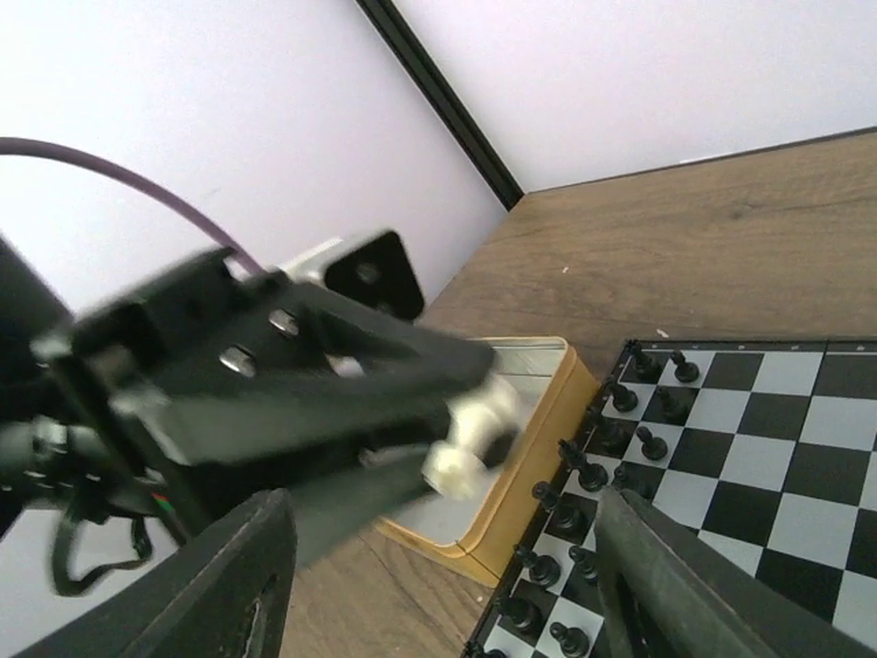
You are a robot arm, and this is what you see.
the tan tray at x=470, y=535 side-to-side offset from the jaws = right by 1.8 cm
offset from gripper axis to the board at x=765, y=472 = right by 17.5 cm, down by 12.0 cm
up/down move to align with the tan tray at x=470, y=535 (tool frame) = down by 19.0 cm
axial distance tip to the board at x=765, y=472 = 15.8 cm
